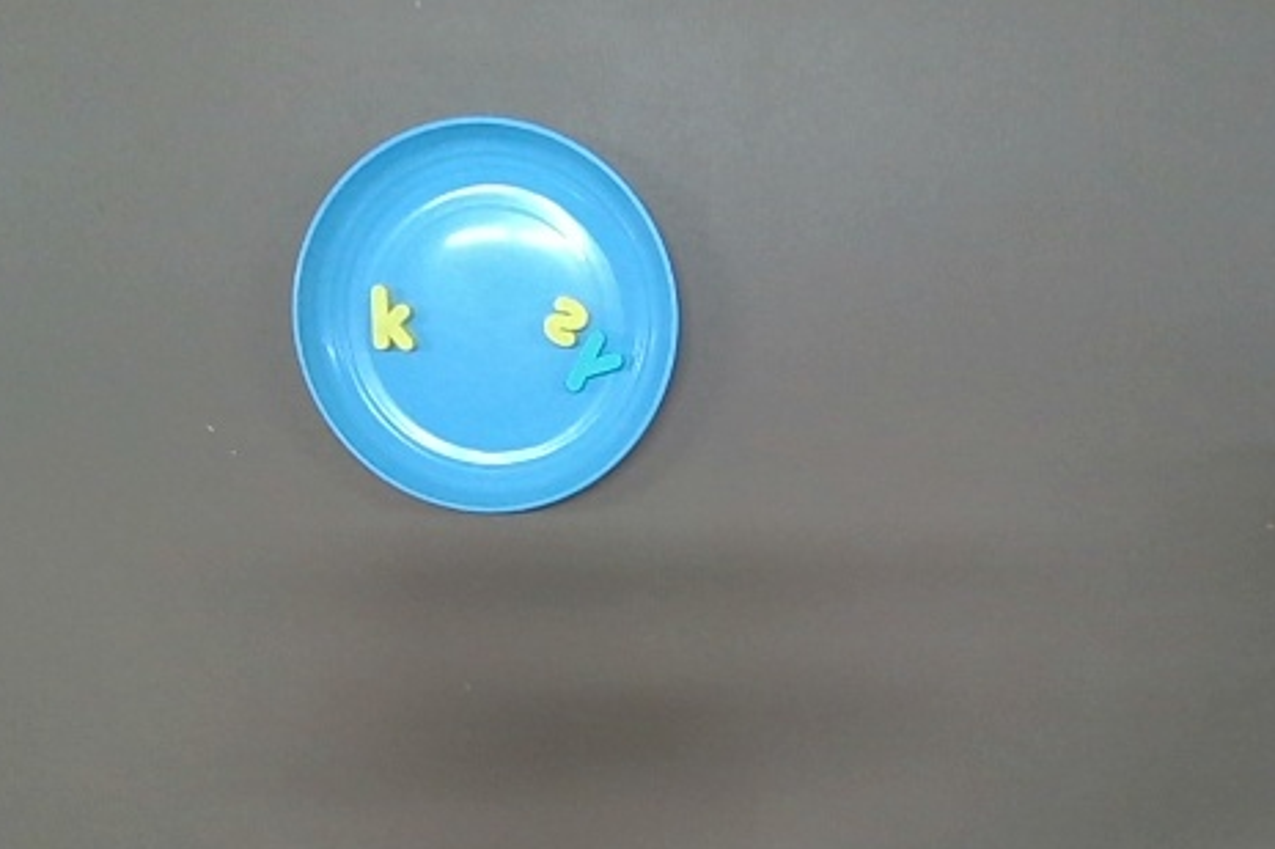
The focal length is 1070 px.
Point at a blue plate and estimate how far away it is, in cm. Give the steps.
Pixel: (484, 300)
Edge pixels: (486, 119), (486, 509)
Size in the image = 509 - 119 = 390 px
Actual size ≈ 19.7 cm
Distance = focal length × actual size / size in the image = 1070 × 19.7 / 390 = 54.0 cm
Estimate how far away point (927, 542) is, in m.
0.589
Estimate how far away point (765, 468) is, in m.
0.581
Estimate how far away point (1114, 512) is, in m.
0.582
